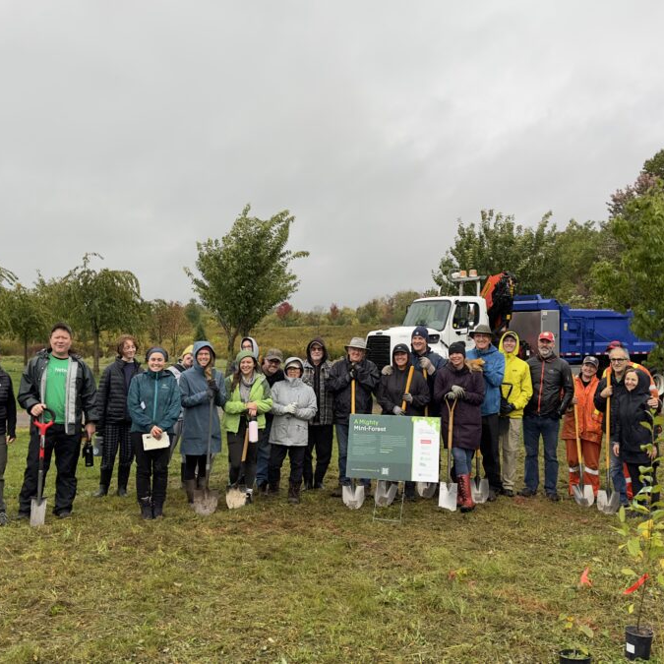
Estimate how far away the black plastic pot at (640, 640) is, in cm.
349.8
